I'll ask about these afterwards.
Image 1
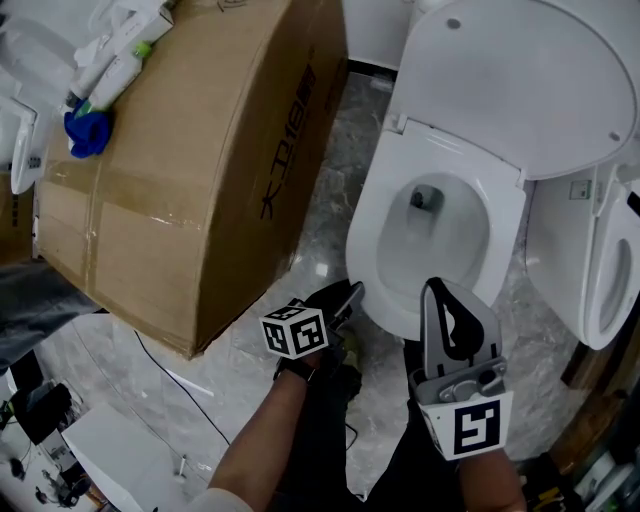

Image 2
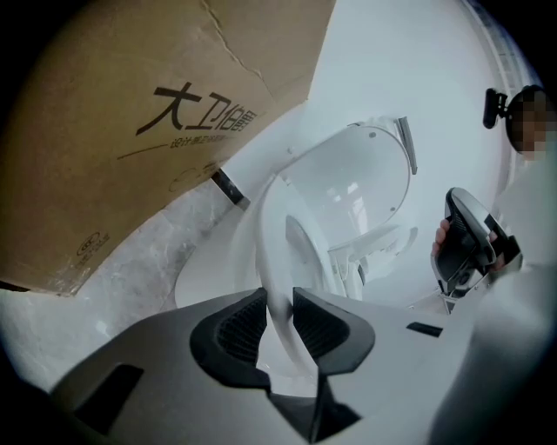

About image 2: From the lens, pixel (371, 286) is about 39.0 inches away.
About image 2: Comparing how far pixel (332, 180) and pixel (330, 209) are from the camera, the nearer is pixel (332, 180).
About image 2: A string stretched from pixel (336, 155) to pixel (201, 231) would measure 24.2 inches.
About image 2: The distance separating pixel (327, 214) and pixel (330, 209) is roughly 0.8 inches.
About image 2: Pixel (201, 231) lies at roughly 22.1 inches from the camera.
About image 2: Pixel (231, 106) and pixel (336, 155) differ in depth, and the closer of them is pixel (231, 106).
